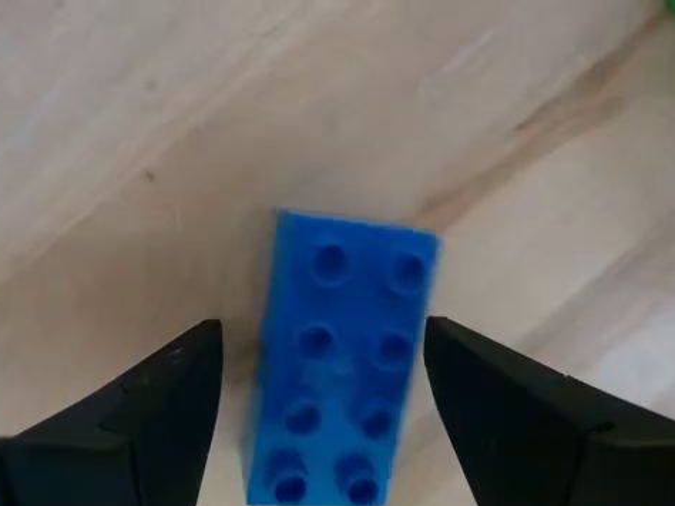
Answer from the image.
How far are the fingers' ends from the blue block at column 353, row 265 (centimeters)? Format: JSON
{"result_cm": 2.6}
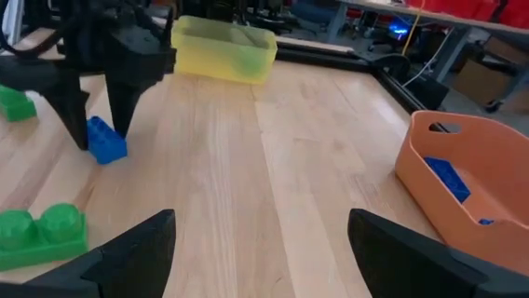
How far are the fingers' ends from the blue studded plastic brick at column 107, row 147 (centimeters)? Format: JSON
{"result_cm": 25.9}
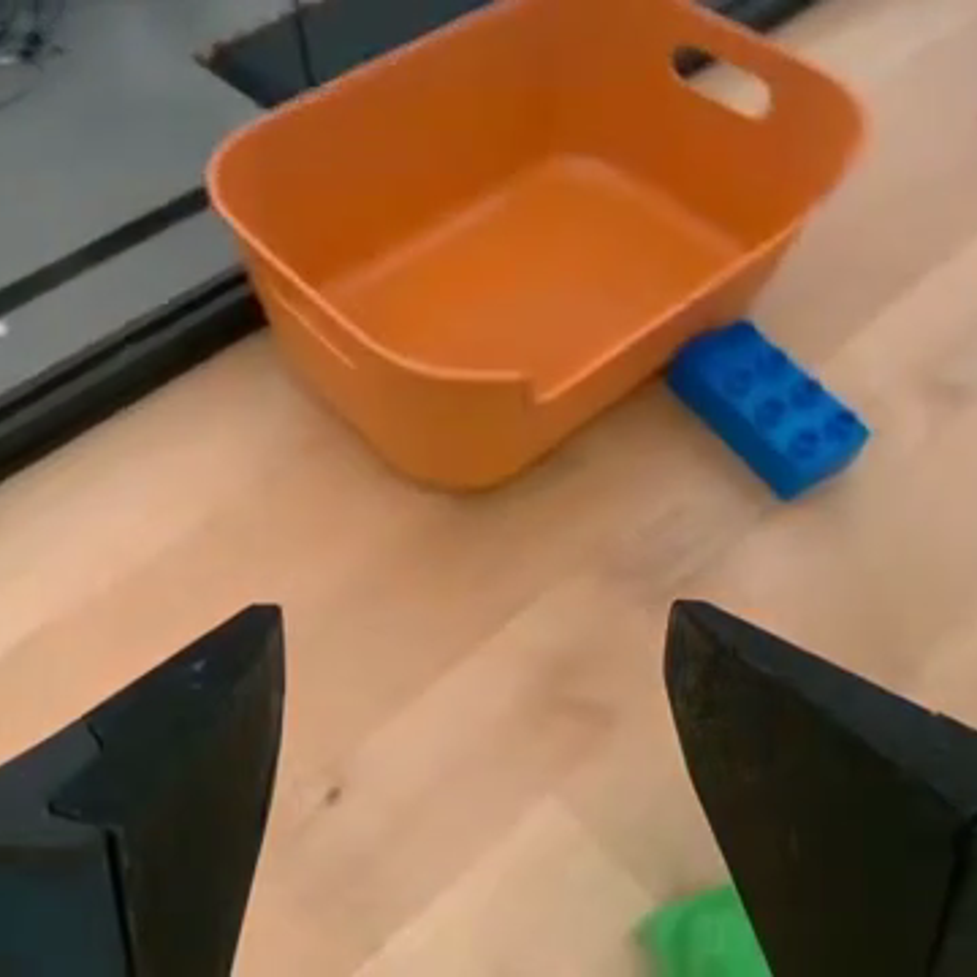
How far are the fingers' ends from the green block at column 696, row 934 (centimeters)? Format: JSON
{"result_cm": 14.0}
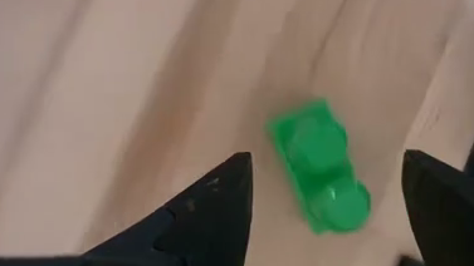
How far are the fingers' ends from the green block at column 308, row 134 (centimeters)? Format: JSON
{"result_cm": 7.8}
